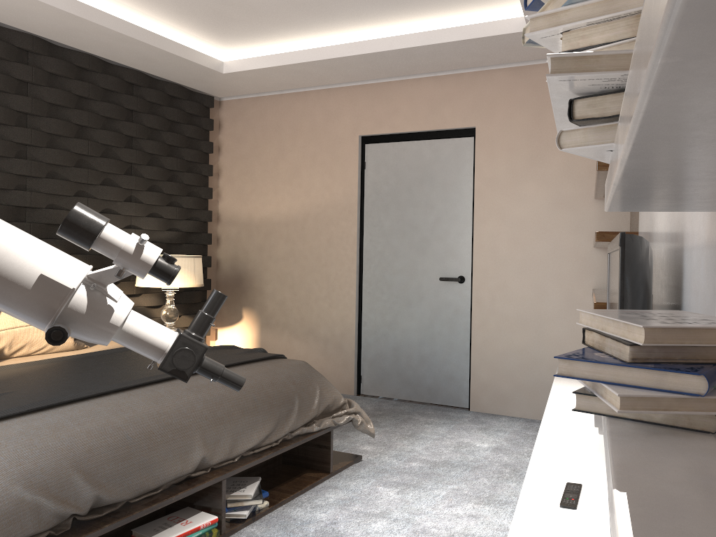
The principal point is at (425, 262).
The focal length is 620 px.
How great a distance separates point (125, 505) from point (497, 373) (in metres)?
2.81

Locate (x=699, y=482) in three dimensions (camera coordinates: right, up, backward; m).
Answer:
(0.24, -0.19, -0.54)

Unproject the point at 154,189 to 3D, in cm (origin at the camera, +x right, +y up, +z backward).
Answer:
(-214, 57, -486)

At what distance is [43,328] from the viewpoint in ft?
2.50

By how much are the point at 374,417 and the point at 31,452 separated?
2.63m

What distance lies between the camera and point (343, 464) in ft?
10.7

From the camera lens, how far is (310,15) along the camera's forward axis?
4.00 m

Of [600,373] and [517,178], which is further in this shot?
[517,178]

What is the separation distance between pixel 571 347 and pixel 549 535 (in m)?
2.65

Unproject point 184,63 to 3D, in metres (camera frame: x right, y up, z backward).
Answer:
(-1.76, 1.45, -4.49)

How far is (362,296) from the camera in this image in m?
4.99

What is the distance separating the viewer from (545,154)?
169 inches

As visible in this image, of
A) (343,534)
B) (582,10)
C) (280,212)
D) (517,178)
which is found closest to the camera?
(582,10)

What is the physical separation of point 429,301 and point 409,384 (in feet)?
2.22

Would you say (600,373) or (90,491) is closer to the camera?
(600,373)

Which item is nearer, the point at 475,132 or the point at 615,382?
the point at 615,382

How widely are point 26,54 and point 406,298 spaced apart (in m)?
3.02

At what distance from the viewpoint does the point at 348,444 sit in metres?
3.67

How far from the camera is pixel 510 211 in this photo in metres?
4.40

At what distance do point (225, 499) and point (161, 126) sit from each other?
3419mm

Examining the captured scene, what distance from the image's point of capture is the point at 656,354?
0.74 metres

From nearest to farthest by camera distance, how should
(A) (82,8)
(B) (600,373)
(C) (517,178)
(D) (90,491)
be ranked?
(B) (600,373) < (D) (90,491) < (A) (82,8) < (C) (517,178)

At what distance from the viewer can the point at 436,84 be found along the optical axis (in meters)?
4.65
